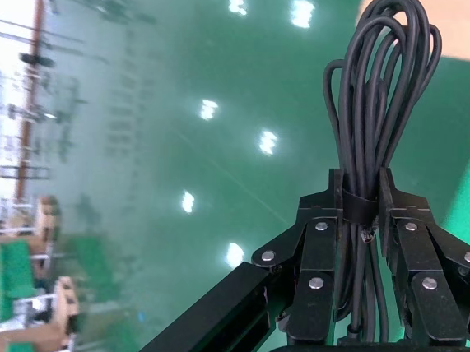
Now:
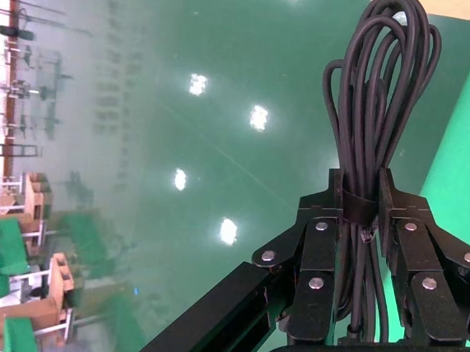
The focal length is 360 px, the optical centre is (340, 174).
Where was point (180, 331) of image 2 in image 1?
on the gripper
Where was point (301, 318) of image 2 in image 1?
on the gripper
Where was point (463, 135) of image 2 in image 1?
out of view
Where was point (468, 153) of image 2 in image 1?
out of view
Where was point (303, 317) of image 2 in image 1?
on the gripper
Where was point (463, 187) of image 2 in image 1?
out of view
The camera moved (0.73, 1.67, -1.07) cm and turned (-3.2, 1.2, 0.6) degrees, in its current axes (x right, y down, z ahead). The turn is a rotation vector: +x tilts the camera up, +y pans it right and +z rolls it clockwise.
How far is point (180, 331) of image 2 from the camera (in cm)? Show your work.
Same point in image 1: it moves with the camera, so can't triangulate
Depth ≈ 8.1 cm
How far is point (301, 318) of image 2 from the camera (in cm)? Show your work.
Same point in image 1: it moves with the camera, so can't triangulate
Depth ≈ 8.3 cm
